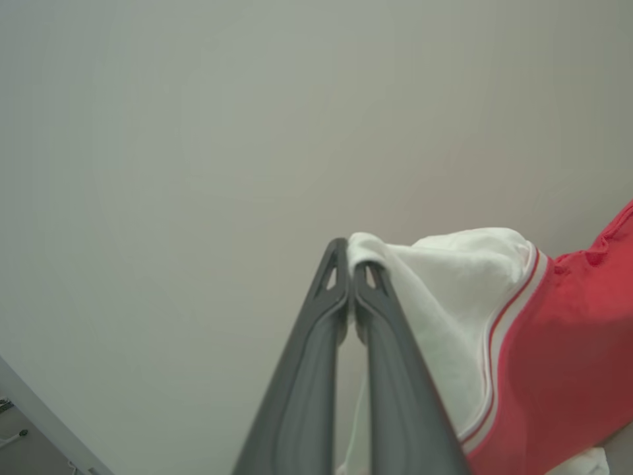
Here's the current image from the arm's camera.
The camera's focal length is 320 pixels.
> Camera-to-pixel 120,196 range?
40.6 cm
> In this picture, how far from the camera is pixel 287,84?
39.6 cm
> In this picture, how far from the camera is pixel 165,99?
38.9 cm
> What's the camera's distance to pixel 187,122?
39.4 cm
